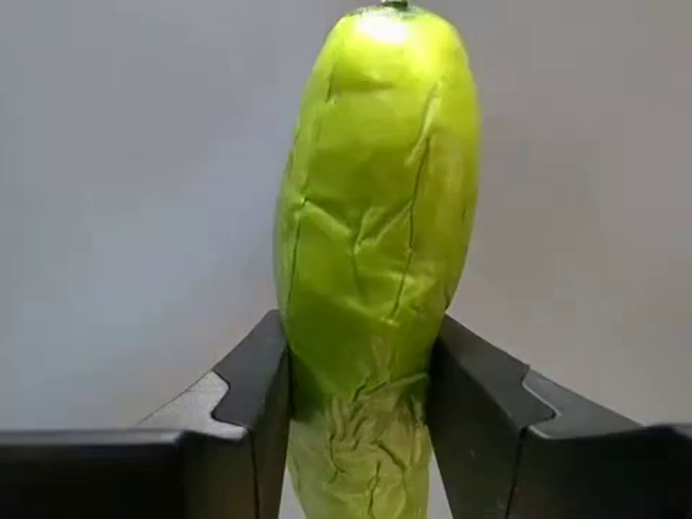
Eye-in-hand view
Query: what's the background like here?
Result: it's a plain, blurry, pale greyish backdrop with nothing else on it.
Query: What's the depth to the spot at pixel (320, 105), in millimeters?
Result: 71 mm
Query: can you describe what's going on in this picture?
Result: a long, wrinkled green thing that looks like a cucumber or similar vegetable is held upright between two black gripper jaws. its skin is shiny and bright near the top and paler and more crinkled toward the bottom. behind it there's just a plain, light grey background.
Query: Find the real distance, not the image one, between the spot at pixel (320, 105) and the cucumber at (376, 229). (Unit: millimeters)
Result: 21 mm
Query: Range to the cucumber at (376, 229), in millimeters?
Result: 73 mm
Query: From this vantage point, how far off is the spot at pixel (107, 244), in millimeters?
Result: 210 mm
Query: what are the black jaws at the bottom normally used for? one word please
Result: gripping
